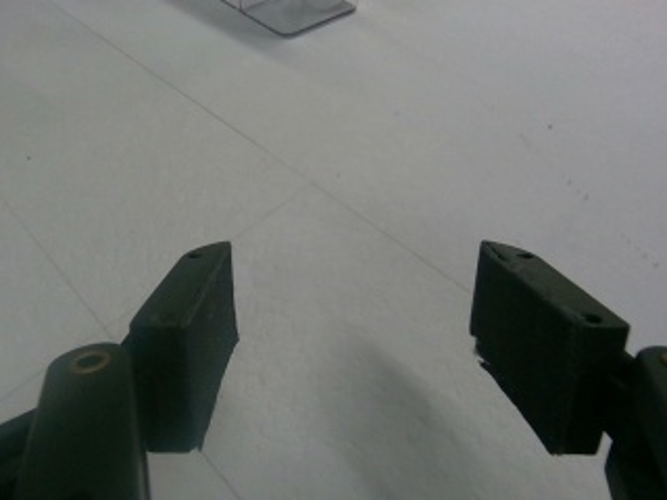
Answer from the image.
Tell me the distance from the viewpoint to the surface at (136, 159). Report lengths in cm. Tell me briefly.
Measured from the camera, the surface at (136, 159) is 18.9 centimetres away.
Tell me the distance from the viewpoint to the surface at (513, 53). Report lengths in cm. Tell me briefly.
Measured from the camera, the surface at (513, 53) is 25.2 centimetres away.
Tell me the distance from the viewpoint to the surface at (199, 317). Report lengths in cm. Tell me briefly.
Measured from the camera, the surface at (199, 317) is 7.1 centimetres away.
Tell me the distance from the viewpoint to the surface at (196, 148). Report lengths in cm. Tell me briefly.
Measured from the camera, the surface at (196, 148) is 19.5 centimetres away.
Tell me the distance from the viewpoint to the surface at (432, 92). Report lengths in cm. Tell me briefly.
Measured from the camera, the surface at (432, 92) is 22.7 centimetres away.
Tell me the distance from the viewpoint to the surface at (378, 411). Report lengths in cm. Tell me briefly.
Measured from the camera, the surface at (378, 411) is 12.9 centimetres away.
